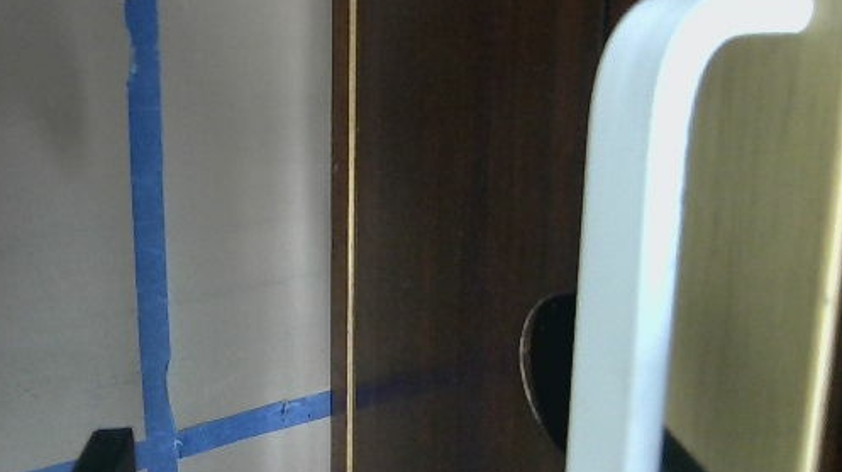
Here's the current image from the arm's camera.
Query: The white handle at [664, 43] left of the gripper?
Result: no
